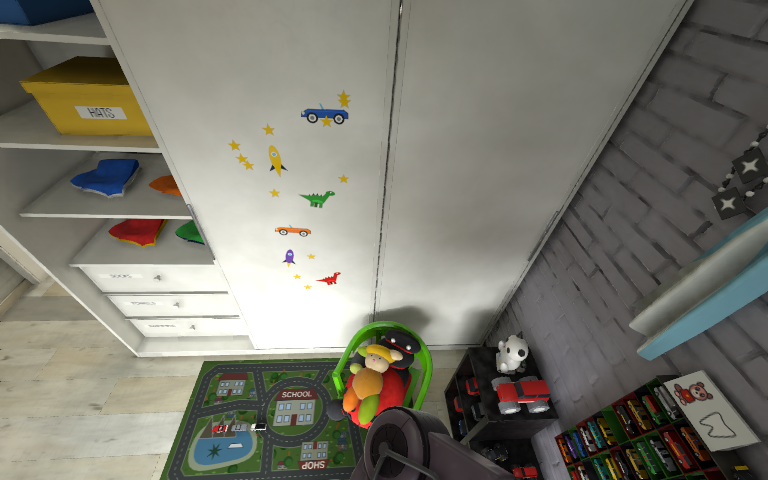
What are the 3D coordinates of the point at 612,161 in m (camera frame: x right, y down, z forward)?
(0.776, -0.267, 1.031)

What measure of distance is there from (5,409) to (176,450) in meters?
0.990

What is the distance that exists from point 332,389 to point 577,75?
1.877 m

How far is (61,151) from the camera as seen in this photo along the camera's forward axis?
1359 mm

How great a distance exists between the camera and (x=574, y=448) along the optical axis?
1.135m

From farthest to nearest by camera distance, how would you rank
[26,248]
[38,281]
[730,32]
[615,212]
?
[38,281]
[26,248]
[615,212]
[730,32]

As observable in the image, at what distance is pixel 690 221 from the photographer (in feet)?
2.588

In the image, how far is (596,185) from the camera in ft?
3.629

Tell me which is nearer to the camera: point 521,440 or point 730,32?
point 730,32

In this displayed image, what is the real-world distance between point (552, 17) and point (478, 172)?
1.526ft

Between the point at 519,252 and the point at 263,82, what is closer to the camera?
the point at 263,82

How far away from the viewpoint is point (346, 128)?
0.956 meters

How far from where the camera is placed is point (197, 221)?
1.165m

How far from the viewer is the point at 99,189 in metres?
1.283

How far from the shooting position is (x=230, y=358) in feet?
6.270

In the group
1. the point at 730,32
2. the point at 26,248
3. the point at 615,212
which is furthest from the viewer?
the point at 26,248

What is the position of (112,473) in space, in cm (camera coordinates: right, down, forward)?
(-131.8, 113.3, 147.3)

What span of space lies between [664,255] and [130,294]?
7.384 ft

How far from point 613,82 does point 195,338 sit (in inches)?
94.67

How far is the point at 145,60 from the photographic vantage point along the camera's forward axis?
797 millimetres

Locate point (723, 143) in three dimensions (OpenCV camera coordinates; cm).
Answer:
(80.5, -22.9, 72.0)

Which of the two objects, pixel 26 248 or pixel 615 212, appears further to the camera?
pixel 26 248

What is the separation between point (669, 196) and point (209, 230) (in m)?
1.537
